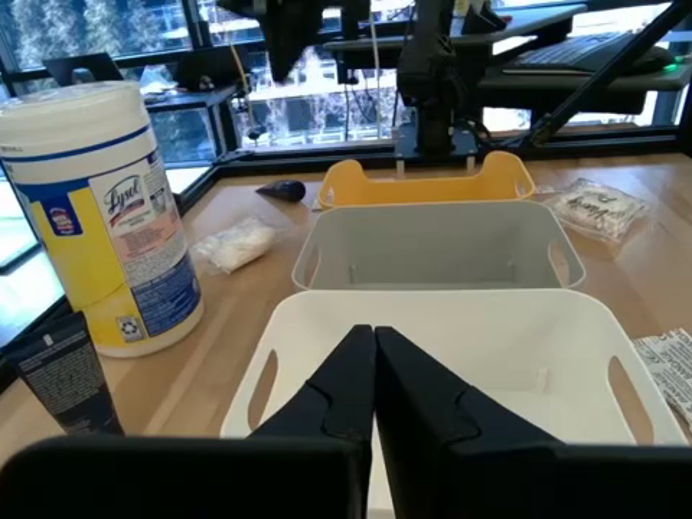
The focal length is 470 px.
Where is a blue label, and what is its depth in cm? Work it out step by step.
Pixel: (167, 296)
Endpoints: (141, 313), (195, 281)
Apparent size = sqrt((195 - 141)^2 + (313 - 281)^2) = 63 px
True size: about 5.7 cm
Depth = focal length * true size / apparent size = 470 * 5.7 / 63 = 42.5 cm
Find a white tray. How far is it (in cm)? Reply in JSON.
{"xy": [529, 343], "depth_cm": 28.9}
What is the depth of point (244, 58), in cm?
254.7
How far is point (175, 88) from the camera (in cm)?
227.7
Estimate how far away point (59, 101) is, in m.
0.309
